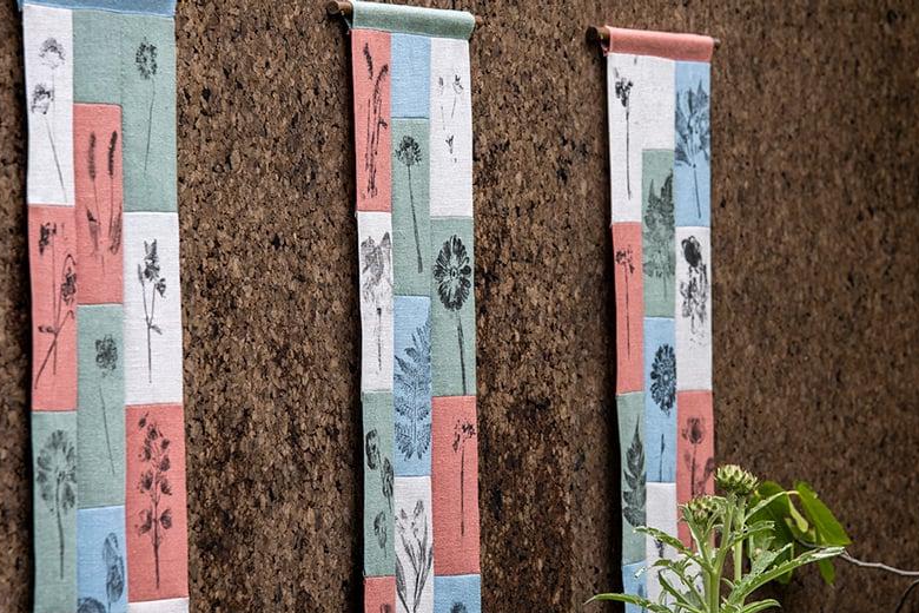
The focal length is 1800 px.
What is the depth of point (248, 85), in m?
2.94
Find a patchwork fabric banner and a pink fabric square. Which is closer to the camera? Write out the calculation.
Patchwork fabric banner: pixel (662, 327), depth ≈ 331.1 cm
Pink fabric square: pixel (53, 305), depth ≈ 276.4 cm
Depths: 276.4 < 331.1
Closer to the camera: pink fabric square
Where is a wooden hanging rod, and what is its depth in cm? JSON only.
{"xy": [606, 38], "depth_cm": 326.0}
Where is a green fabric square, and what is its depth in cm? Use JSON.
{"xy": [55, 511], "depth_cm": 276.1}
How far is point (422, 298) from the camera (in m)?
3.06
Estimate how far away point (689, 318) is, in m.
3.35
